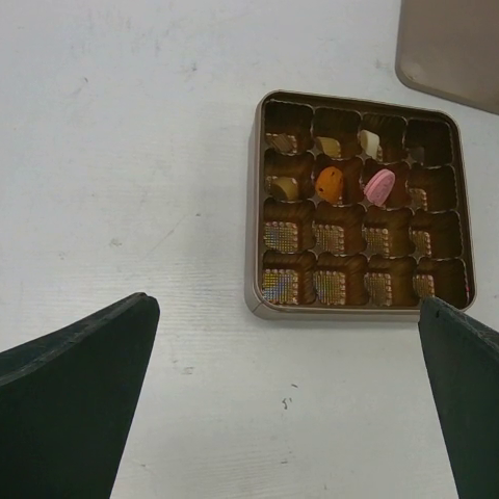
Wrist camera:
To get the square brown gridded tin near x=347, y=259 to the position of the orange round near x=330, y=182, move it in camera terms 15 mm to the left, 66 mm up and 2 mm forward.
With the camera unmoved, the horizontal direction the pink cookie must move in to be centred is left.
